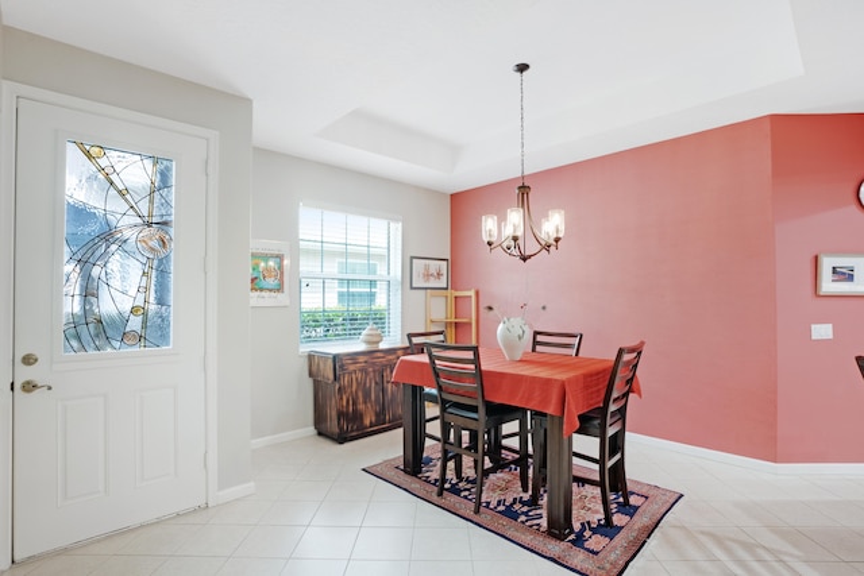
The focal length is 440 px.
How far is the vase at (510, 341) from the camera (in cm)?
302.1
